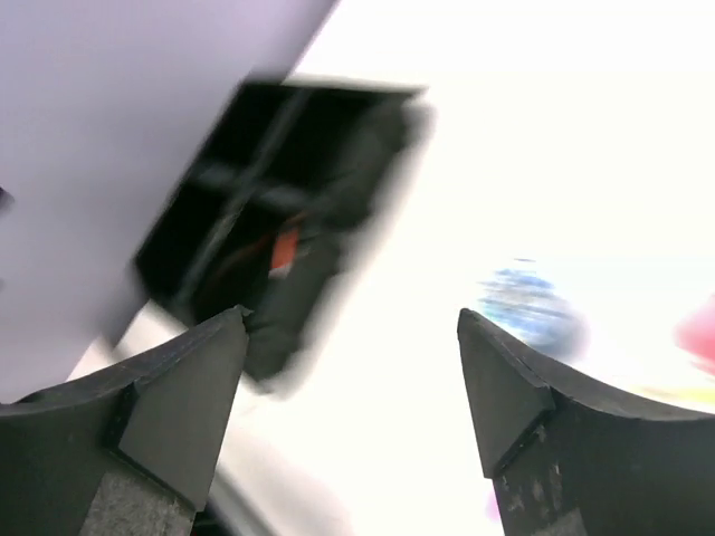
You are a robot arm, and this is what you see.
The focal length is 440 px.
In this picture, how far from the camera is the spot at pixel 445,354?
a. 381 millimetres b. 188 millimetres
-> a
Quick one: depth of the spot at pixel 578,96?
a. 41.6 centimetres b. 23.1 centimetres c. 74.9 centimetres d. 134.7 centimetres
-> a
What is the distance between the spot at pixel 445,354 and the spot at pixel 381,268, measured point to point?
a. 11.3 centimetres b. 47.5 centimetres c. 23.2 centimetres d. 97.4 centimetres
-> a
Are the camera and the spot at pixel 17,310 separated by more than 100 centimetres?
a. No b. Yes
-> a
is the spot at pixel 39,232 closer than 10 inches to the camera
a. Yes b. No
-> b
